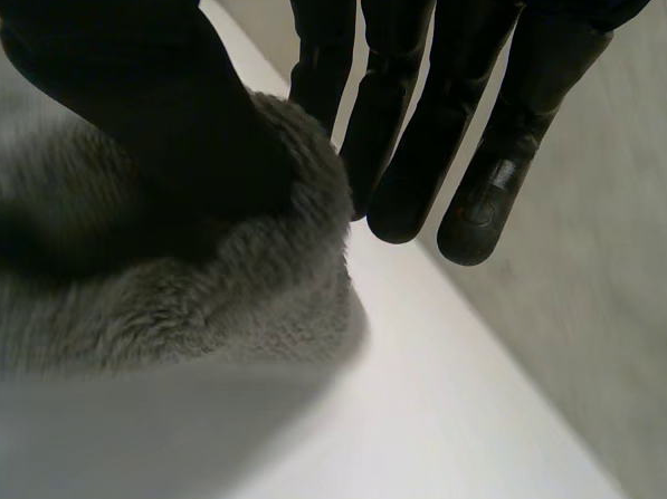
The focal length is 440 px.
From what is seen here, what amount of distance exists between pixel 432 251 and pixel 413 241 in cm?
4.2

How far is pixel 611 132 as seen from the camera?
561 mm

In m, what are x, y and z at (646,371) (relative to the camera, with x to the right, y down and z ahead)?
(0.394, 0.153, 0.549)

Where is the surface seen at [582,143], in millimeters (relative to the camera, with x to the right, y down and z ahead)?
(328, -140, 578)

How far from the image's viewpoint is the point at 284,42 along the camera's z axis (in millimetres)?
804

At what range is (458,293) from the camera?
636mm

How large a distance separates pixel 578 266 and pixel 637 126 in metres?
0.19

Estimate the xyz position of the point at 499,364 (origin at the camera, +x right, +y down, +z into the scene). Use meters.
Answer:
(0.207, 0.143, 0.545)

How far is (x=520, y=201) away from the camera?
617 mm

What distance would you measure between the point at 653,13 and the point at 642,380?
0.45m

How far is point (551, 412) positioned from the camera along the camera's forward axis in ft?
1.82

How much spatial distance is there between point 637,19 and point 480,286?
15.35 inches

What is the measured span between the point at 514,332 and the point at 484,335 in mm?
76

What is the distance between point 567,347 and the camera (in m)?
0.59

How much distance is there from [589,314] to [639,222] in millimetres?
131

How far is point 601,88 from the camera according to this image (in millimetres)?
565

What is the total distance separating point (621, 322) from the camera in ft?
1.84

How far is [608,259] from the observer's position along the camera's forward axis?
56.7 cm
